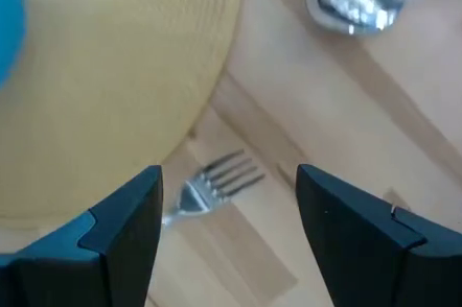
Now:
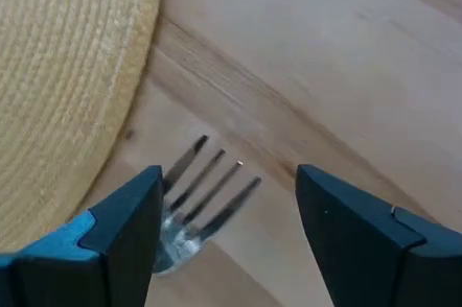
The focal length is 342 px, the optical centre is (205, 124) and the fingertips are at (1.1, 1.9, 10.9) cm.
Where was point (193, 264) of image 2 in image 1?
[218, 213]
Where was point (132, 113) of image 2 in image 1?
[196, 122]
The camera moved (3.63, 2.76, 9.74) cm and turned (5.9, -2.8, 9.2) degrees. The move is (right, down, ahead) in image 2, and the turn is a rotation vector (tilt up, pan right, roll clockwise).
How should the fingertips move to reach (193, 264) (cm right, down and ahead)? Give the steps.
Match in image 1: (218, 213)
Lens distortion: small
With the camera's turn undone = (218, 213) rotated by (-5.9, 2.8, -9.2) degrees = (253, 247)
Shift in x = 253 - 193 = 60 px
Pixels from centre = 253 - 205 = 48 px
Depth = (focal length * move right - pixels from centre * move ahead) / shift = (342 * 3.63 - 48 * 9.74) / 60 = (1241.46 - 467.52) / 60 = 773.94 / 60 = 12.9 cm
Right of the camera = (x - centre x) * depth / focal length = (193 - 205) * 12.9 / 342 = -0.5 cm
Down from the camera = (y - centre y) * depth / focal length = (264 - 124) * 12.9 / 342 = 5.3 cm
Offset = (right, down, depth) - fingertips = (-0.5, 5.3, 12.9) - (1.1, 1.9, 10.9) = (-1.6, 3.4, 2.0) cm
Between the fingers? no
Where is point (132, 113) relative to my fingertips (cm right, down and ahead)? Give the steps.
Match in image 1: (196, 122)
Lens distortion: small
With the camera's turn undone = (196, 122) rotated by (-5.9, 2.8, -9.2) degrees = (215, 157)
Shift in x = 215 - 132 = 83 px
Pixels from centre = 215 - 205 = 10 px
Depth = (focal length * move right - pixels from centre * move ahead) / shift = (342 * 3.63 - 10 * 9.74) / 83 = (1241.46 - 97.4) / 83 = 1144.06 / 83 = 13.8 cm
Right of the camera = (x - centre x) * depth / focal length = (132 - 205) * 13.8 / 342 = -2.9 cm
Down from the camera = (y - centre y) * depth / focal length = (113 - 124) * 13.8 / 342 = -0.4 cm
Offset = (right, down, depth) - fingertips = (-2.9, -0.4, 13.8) - (1.1, 1.9, 10.9) = (-4.0, -2.3, 2.9) cm
Between the fingers? no
